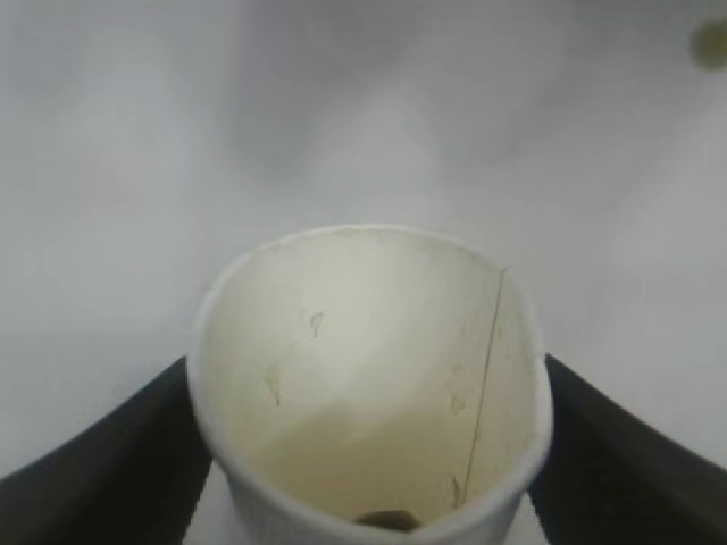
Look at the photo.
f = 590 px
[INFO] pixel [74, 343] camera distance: 239 mm
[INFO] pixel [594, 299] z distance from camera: 182 mm
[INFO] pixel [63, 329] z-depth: 239 mm
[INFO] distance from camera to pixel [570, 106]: 163 mm
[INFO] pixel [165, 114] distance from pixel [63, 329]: 101 mm
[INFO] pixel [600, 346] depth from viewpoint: 186 mm
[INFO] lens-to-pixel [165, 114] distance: 206 mm
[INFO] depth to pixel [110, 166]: 216 mm
